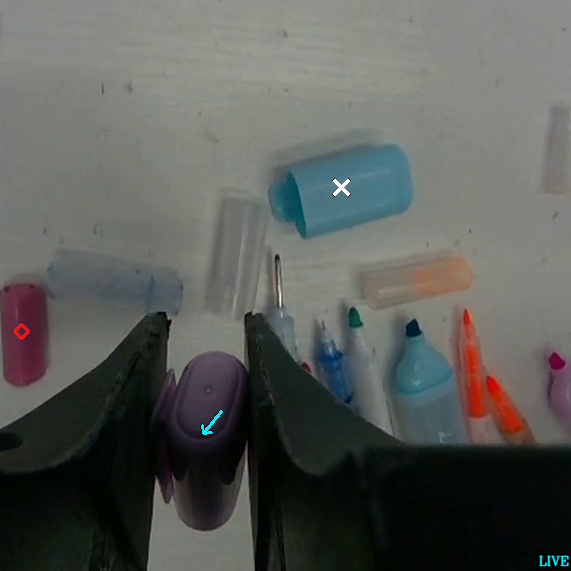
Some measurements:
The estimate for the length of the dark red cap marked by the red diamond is 0.034 m.
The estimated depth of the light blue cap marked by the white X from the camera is 0.181 m.
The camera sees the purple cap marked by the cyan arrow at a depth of 0.103 m.
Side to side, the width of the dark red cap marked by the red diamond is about 0.013 m.
